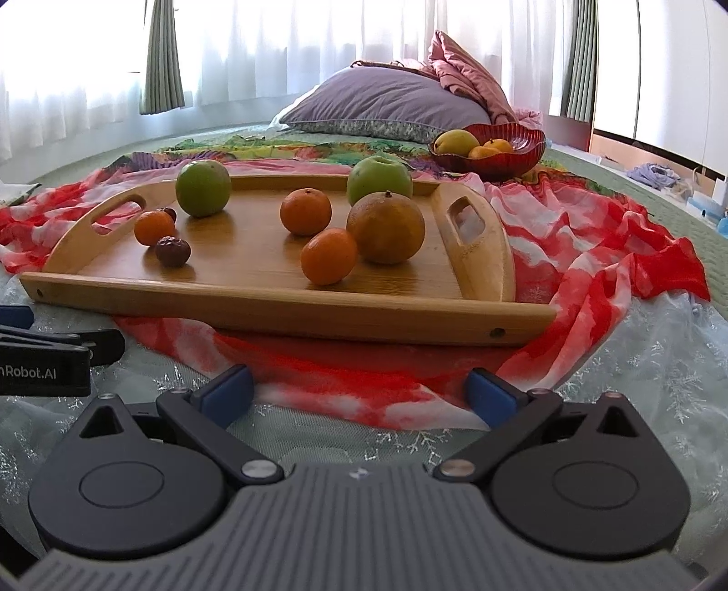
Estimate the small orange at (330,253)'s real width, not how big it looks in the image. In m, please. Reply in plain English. In reality, the small orange at (330,253) is 0.034m wide.
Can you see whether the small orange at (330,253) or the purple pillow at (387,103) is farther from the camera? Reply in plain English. Between the small orange at (330,253) and the purple pillow at (387,103), the more distant from the lens is the purple pillow.
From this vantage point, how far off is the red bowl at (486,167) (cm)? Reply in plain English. Measured from the camera, the red bowl at (486,167) is 47.4cm away.
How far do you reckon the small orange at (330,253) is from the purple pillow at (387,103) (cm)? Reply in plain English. The real-world distance between the small orange at (330,253) and the purple pillow at (387,103) is approximately 86.3cm.
